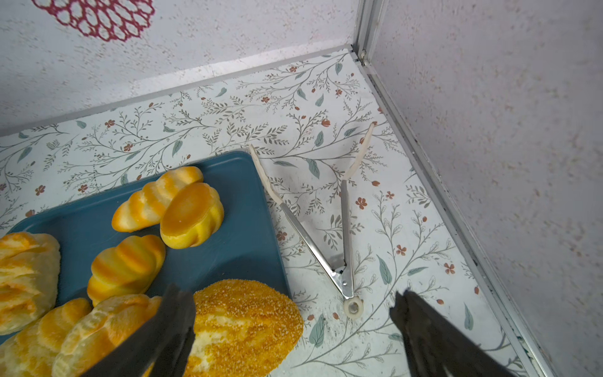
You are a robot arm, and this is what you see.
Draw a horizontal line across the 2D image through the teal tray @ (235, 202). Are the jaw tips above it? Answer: no
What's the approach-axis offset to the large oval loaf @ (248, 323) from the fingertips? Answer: 6.6 centimetres
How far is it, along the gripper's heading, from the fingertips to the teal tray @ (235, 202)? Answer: 21.5 centimetres
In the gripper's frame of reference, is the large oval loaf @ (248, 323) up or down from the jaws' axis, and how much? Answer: down 11.9 centimetres
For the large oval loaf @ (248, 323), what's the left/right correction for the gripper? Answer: left 4.8 centimetres
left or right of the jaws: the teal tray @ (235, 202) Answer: left
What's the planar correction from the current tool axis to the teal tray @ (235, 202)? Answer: left 9.5 centimetres / down 8.1 centimetres
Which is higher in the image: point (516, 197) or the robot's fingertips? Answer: point (516, 197)
